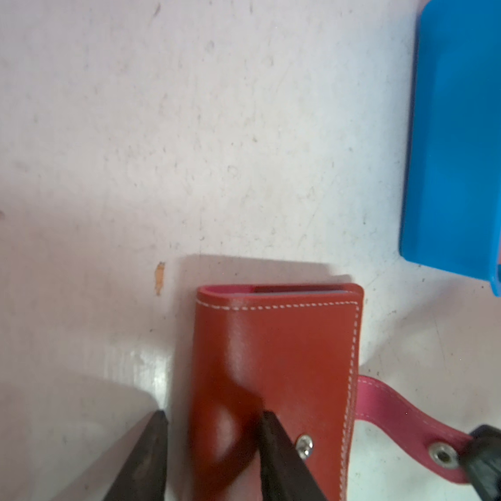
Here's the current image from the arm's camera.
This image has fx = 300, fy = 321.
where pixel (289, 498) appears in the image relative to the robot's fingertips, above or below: Below
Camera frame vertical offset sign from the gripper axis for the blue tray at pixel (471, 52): Up
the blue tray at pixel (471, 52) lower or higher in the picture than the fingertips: Higher
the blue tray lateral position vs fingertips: Right by 4.1 inches
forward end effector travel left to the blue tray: 3.0 inches
